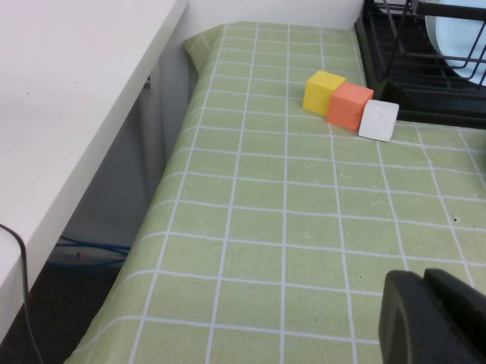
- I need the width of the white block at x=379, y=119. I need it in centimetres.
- 3.4 centimetres.
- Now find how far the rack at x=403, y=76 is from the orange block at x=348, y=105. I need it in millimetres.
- 105 millimetres.
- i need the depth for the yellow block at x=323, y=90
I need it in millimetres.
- 510 millimetres.
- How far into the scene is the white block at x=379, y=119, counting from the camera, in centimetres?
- 48.0 centimetres.
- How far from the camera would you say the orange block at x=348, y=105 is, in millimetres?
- 492 millimetres.
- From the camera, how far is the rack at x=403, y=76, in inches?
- 21.5 inches.
